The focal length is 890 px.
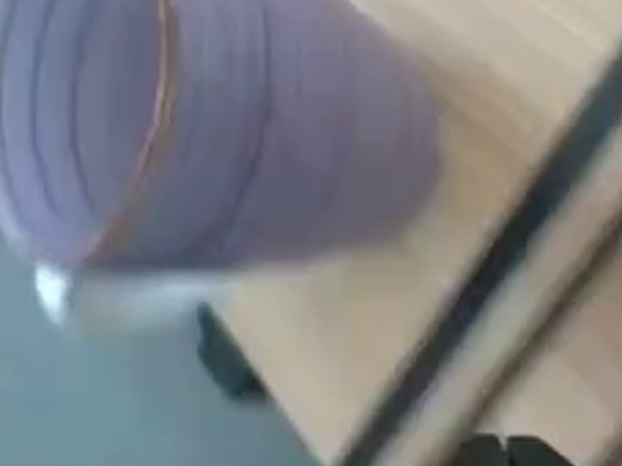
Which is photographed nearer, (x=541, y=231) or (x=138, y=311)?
(x=541, y=231)

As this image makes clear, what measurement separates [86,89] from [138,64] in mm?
16

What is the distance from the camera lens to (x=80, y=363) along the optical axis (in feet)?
7.186

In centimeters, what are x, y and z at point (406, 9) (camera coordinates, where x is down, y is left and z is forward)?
(-6.6, -2.9, 26.8)

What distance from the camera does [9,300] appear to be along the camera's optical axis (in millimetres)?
2464

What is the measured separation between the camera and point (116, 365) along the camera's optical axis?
6.837ft

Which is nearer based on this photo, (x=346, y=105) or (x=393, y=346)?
(x=346, y=105)

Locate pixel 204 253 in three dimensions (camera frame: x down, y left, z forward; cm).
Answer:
(0.5, 2.4, 20.9)

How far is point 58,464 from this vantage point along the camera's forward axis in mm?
2237

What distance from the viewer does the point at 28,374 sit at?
93.20 inches

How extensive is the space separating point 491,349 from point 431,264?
0.039 m

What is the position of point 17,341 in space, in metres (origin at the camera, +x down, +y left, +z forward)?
(0.289, 0.756, 2.425)

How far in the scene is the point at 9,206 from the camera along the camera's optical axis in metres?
0.228

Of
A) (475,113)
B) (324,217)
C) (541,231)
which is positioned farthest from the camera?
(475,113)

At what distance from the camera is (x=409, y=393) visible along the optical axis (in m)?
0.226

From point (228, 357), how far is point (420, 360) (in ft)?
0.857

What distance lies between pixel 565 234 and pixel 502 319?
1.09 inches

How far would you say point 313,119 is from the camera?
0.207m

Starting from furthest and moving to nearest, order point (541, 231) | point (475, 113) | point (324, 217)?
point (475, 113), point (324, 217), point (541, 231)

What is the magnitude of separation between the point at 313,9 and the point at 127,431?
193.2 centimetres

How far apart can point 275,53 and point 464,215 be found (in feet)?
0.264

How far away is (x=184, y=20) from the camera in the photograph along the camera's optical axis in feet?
0.591

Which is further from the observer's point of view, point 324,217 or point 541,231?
point 324,217
